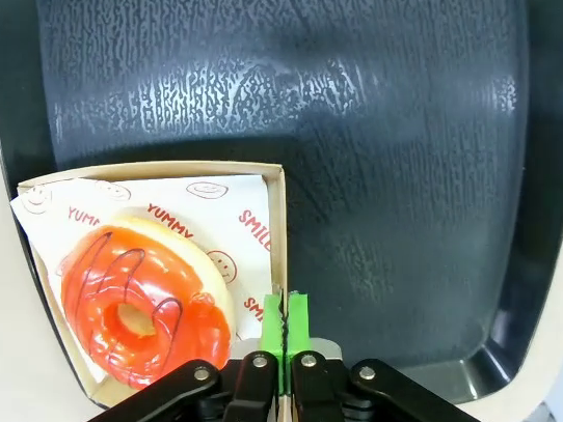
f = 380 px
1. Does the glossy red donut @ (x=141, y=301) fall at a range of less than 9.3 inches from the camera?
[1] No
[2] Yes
2
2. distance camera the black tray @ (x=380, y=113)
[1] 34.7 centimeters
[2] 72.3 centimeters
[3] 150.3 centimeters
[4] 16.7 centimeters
4
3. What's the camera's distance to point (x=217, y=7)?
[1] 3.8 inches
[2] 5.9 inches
2
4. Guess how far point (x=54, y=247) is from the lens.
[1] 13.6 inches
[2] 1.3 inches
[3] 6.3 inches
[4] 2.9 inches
3
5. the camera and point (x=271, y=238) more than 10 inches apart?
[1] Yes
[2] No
2
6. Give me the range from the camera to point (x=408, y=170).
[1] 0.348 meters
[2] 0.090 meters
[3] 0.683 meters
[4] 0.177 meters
4
